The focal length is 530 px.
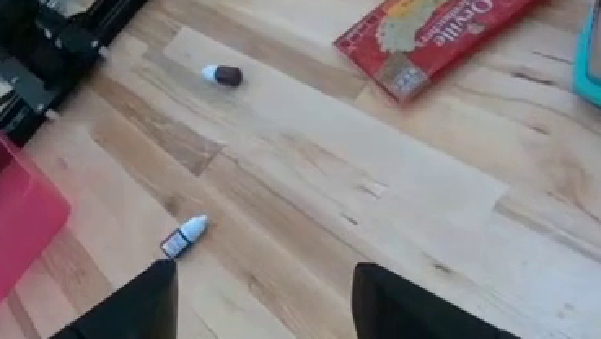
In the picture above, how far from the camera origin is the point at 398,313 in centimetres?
8.7

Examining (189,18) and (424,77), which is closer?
(424,77)

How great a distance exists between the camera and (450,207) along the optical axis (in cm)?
39.5

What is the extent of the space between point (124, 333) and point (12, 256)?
21.09 inches

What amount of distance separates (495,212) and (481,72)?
12.1 cm

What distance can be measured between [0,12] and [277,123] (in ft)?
1.153

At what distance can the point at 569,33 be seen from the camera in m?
0.427

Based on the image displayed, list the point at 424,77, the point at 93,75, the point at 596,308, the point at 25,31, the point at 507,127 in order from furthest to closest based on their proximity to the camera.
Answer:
1. the point at 93,75
2. the point at 25,31
3. the point at 424,77
4. the point at 507,127
5. the point at 596,308

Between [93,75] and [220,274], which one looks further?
[93,75]

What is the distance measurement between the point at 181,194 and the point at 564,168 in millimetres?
313

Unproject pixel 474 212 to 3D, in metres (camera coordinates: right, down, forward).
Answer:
(0.117, 0.030, 0.386)

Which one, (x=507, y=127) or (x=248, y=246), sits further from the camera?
(x=248, y=246)

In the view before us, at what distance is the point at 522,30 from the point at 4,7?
0.524m

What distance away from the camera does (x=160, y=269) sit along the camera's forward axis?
0.321ft

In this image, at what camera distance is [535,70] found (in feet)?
1.388

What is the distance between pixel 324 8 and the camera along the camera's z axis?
54.9cm

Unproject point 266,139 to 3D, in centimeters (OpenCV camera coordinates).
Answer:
(-3.3, -2.8, 49.4)

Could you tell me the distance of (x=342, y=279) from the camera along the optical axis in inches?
15.65

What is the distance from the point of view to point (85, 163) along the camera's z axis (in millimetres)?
588

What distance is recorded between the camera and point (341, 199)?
43.2 cm

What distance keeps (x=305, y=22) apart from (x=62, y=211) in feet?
1.065

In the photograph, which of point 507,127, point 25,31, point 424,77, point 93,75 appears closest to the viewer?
point 507,127

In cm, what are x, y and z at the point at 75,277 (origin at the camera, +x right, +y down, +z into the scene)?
(-22.7, 10.9, 50.5)
